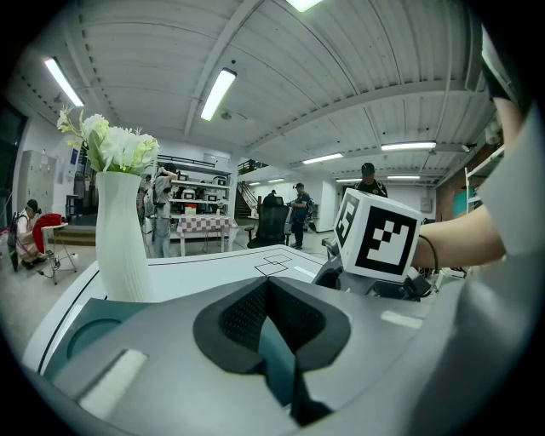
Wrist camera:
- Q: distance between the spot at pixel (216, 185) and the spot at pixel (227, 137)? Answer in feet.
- Best guess: 4.9 ft.
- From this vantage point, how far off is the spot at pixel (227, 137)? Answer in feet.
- About 10.7 ft.
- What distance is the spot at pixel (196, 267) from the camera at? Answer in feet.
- I'd say 1.2 ft.
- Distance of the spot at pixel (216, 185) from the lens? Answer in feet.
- Roughly 10.0 ft.
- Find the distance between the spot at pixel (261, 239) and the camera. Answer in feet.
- That's 6.6 ft.
